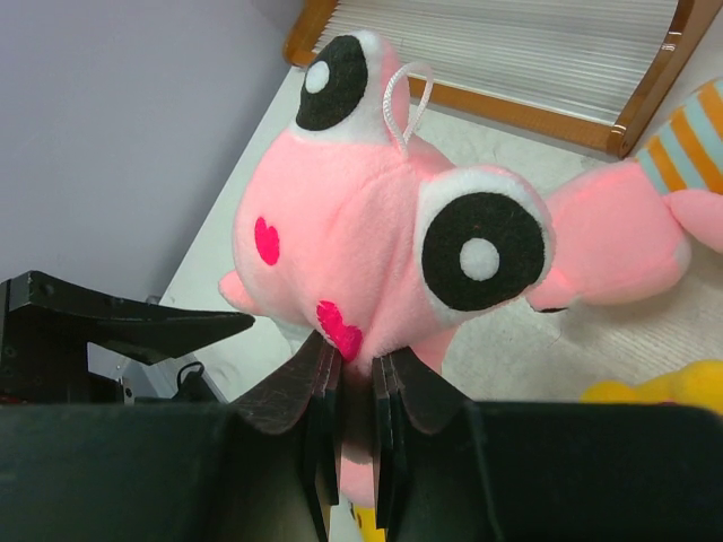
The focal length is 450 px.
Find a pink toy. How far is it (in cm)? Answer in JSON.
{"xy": [375, 243], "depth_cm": 11.0}
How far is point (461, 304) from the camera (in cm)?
10.7
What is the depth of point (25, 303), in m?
0.204
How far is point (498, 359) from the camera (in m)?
0.391
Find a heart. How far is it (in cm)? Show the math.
Pixel: (345, 335)
Endpoints: (321, 302), (358, 352)
Span in the image = sqrt((358 - 321)**2 + (352 - 302)**2) = 62 px
Physical span ~ 1.6 cm
Distance = focal length * physical span / span in the image = 450 * 1.6 / 62 = 11.6 cm
